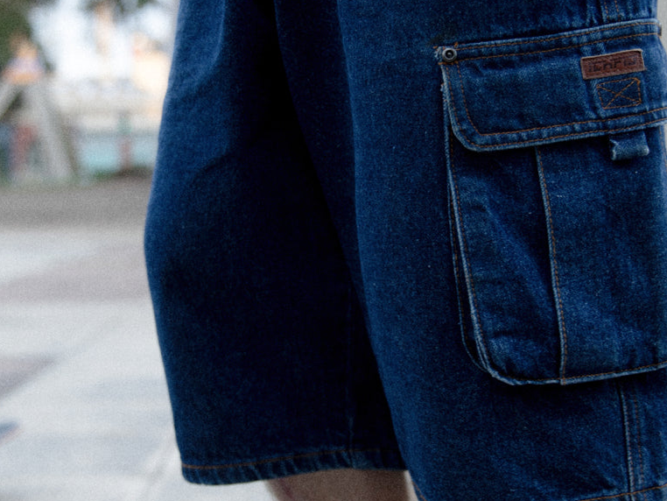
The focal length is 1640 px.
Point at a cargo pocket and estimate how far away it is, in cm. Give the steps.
Pixel: (565, 205)
Edges: (549, 37), (580, 378)
Size in the image = √((580 - 549)² + (378 - 37)²) = 342 px
Physical size ≈ 22.5 cm
Depth = focal length · physical size / size in the image = 1640 · 22.5 / 342 = 107.9 cm
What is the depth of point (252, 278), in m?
1.226
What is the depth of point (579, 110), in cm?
107.1
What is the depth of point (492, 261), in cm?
107.6
